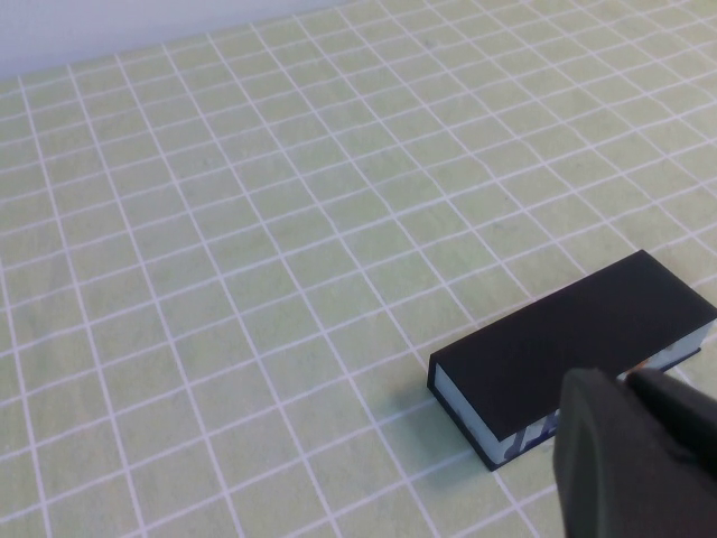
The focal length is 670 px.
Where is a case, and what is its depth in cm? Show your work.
Pixel: (571, 353)
Opposite edges: (452, 418), (685, 283)
Span in pixels = √((685 − 452)² + (418 − 283)²) = 269 px
True span ≈ 17.5 cm
Depth = focal length × true span / span in pixels = 670 × 17.5 / 269 = 43.6 cm
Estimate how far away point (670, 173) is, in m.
0.567
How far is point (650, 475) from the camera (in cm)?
7.6
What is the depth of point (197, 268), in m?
0.510
